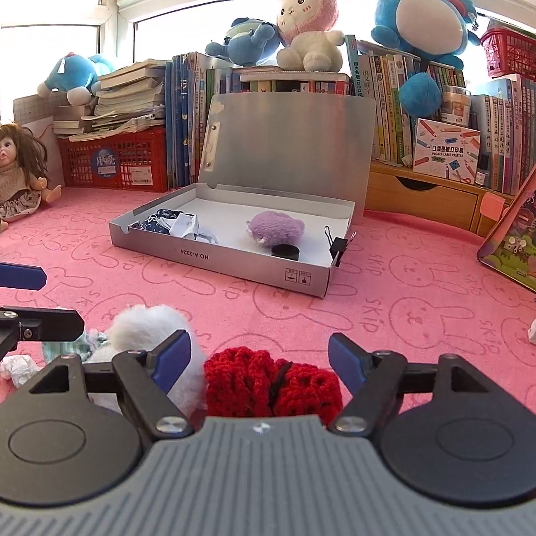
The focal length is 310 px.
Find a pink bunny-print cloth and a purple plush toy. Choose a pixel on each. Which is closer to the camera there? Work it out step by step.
Pink bunny-print cloth: pixel (409, 289), depth ≈ 31.8 cm
Purple plush toy: pixel (269, 227), depth ≈ 37.5 cm
Compare the depths: 31.8 < 37.5
Closer: pink bunny-print cloth
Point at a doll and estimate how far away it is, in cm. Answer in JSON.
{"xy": [10, 158], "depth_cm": 47.3}
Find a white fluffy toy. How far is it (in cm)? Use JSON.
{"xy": [303, 23], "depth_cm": 47.5}
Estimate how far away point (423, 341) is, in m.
0.245
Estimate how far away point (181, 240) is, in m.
0.337
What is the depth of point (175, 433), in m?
0.053
